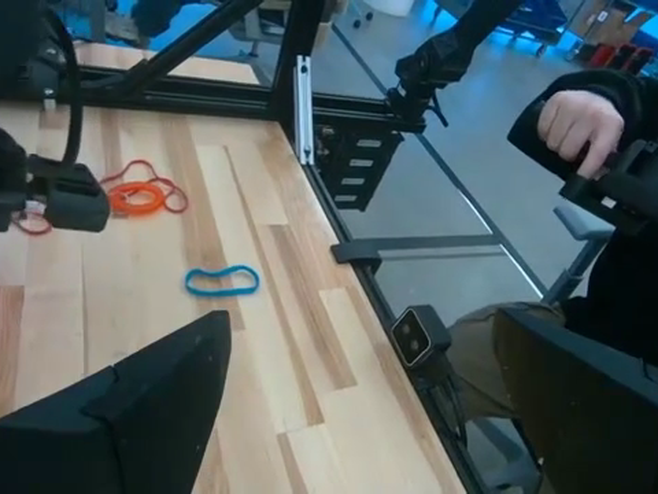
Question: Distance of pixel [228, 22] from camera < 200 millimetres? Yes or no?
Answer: No

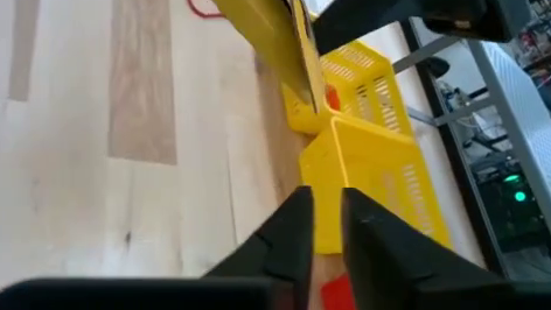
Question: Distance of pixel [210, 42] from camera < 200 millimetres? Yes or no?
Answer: No

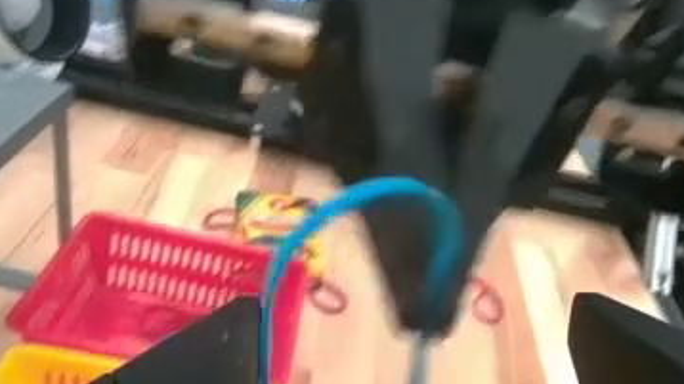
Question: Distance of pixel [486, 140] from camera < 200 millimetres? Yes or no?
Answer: Yes

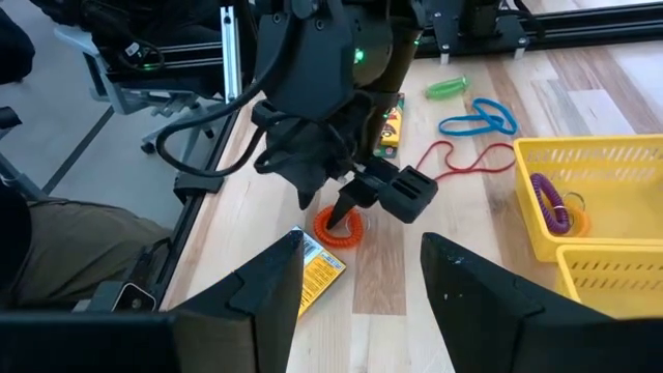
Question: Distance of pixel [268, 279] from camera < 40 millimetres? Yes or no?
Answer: No

